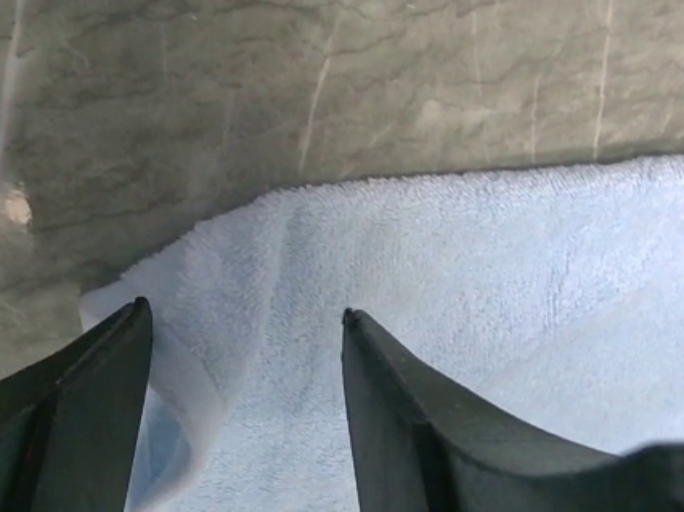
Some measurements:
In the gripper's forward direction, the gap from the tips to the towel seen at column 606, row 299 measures 5 cm.
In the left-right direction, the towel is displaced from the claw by 12 cm right.
